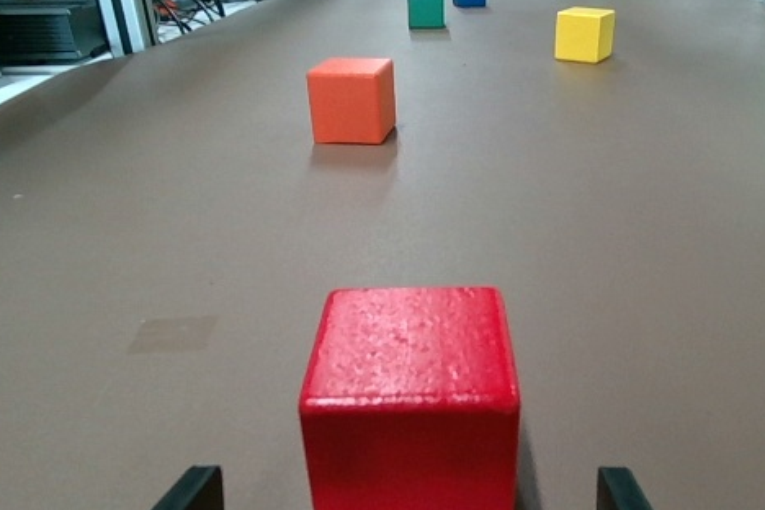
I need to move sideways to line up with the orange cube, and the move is 5.7 cm left.
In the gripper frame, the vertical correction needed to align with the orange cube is 14.1 cm up.
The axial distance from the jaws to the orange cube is 27.1 cm.
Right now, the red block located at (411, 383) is 3.6 cm from the gripper tips.
